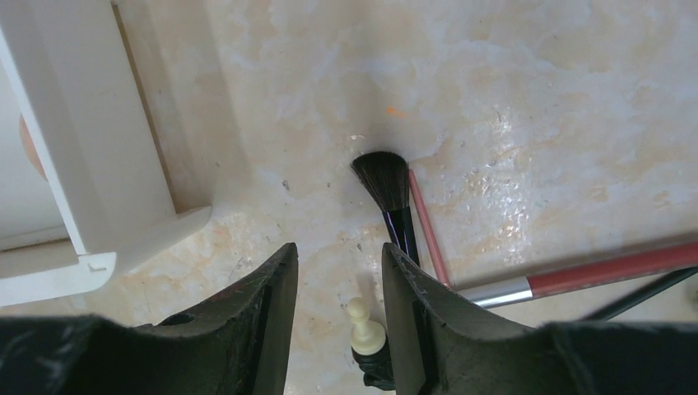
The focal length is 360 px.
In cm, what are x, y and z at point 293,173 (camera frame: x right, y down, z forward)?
(-3.2, -1.5, 20.7)

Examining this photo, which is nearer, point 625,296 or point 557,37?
point 557,37

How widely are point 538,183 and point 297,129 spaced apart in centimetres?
13.3

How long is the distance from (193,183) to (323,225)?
0.086 metres

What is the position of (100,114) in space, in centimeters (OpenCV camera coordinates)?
(-12.3, -4.2, 17.4)

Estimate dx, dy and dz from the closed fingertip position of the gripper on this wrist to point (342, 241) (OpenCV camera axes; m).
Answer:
(0.000, 0.004, 0.063)

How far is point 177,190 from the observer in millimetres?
223

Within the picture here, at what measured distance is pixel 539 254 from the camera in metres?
0.193

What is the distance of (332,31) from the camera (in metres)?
0.185

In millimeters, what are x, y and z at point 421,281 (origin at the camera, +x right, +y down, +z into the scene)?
(20, 23, 100)

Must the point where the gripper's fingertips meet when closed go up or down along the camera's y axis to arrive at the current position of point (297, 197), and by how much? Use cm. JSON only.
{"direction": "up", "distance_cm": 2.2}

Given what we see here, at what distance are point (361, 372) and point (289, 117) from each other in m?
0.168

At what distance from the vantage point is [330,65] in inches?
7.43

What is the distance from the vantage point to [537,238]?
19.1 cm

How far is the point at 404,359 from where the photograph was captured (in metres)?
0.091

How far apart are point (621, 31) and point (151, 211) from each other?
0.253 m

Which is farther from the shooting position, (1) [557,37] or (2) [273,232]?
(2) [273,232]

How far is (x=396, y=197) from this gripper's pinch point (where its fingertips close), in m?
0.056

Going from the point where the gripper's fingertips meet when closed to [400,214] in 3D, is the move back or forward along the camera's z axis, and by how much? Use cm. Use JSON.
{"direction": "forward", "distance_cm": 4.5}

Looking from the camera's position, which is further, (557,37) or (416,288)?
(557,37)

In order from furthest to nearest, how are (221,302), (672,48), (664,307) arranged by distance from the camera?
(664,307), (672,48), (221,302)

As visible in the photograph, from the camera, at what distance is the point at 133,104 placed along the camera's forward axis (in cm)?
19.9

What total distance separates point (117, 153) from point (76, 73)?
0.040 metres

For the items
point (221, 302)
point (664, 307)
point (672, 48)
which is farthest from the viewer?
point (664, 307)

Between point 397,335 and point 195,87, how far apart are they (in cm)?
17.9

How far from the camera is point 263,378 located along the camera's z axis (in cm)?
8.1

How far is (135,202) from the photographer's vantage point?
0.614 feet
